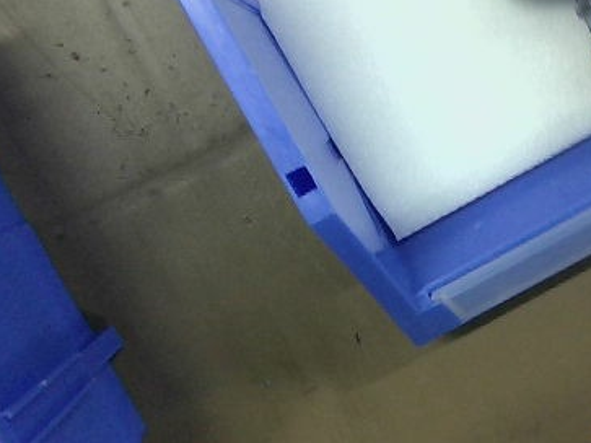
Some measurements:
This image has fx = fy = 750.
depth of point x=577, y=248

about 14 in

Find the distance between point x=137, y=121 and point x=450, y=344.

about 8 in

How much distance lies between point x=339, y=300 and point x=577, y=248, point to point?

about 5 in

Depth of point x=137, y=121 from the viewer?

about 17 in

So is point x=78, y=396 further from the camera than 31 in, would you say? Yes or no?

no

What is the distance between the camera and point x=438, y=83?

about 15 in

